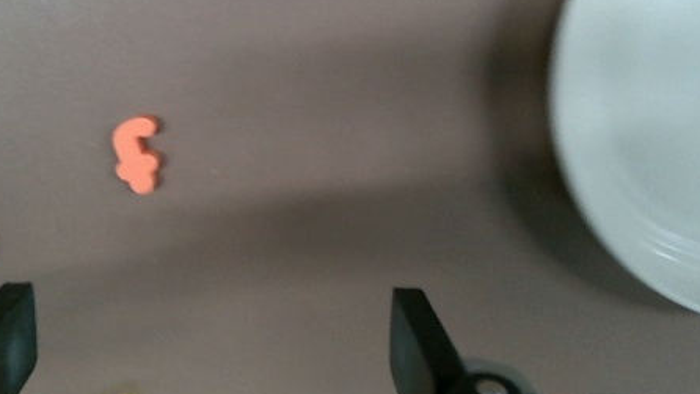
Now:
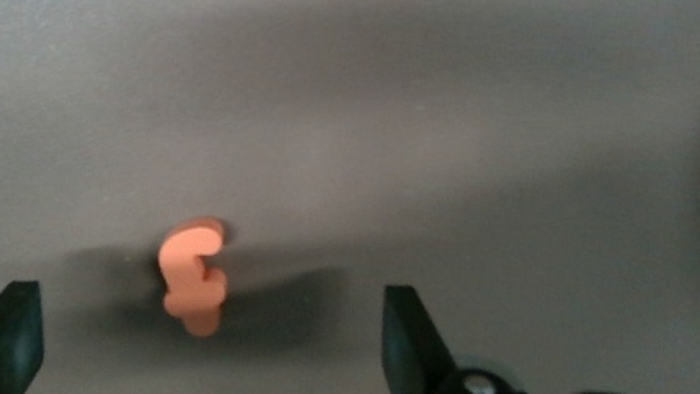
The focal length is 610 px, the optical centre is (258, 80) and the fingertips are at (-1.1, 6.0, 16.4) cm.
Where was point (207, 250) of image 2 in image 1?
[145, 133]
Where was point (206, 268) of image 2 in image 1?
[144, 146]
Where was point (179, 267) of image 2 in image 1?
[126, 145]
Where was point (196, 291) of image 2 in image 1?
[138, 161]
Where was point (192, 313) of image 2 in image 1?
[135, 176]
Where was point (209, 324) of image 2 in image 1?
[147, 184]
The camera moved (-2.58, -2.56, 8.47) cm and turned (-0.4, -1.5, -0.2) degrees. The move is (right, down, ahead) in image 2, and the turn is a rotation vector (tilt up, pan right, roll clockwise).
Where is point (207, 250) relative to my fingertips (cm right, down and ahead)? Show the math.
Match in image 1: (145, 133)
Lens distortion: small
Without the rotation = (145, 133) rotated by (0.4, 1.5, 0.2) degrees = (161, 128)
Disparity in y = 128 - 250 = -122 px
Pixels from centre = 128 - 80 = 48 px
Depth = (focal length * move down - pixels from centre * move ahead) / disparity = (610 * (-2.56) - 48 * 8.47) / (-122) = (-1561.6 - 406.56) / (-122) = -1968.16 / (-122) = 16.1 cm
Right of the camera = (x - centre x) * depth / focal length = (207 - 258) * 16.1 / 610 = -1.3 cm
Down from the camera = (y - centre y) * depth / focal length = (250 - 80) * 16.1 / 610 = 4.5 cm
Offset = (right, down, depth) - fingertips = (-1.3, 4.5, 16.1) - (-1.1, 6.0, 16.4) = (-0.2, -1.5, -0.3) cm
Between the fingers? maybe
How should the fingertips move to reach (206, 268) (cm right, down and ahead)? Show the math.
Match in image 1: (144, 146)
Lens distortion: small
Without the rotation = (144, 146) rotated by (0.4, 1.5, 0.2) degrees = (160, 141)
Disparity in y = 141 - 268 = -127 px
Pixels from centre = 141 - 80 = 61 px
Depth = (focal length * move down - pixels from centre * move ahead) / disparity = (610 * (-2.56) - 61 * 8.47) / (-127) = (-1561.6 - 516.67) / (-127) = -2078.27 / (-127) = 16.4 cm
Right of the camera = (x - centre x) * depth / focal length = (206 - 258) * 16.4 / 610 = -1.4 cm
Down from the camera = (y - centre y) * depth / focal length = (268 - 80) * 16.4 / 610 = 5.1 cm
Offset = (right, down, depth) - fingertips = (-1.4, 5.1, 16.4) - (-1.1, 6.0, 16.4) = (-0.3, -0.9, 0.0) cm
Between the fingers? yes
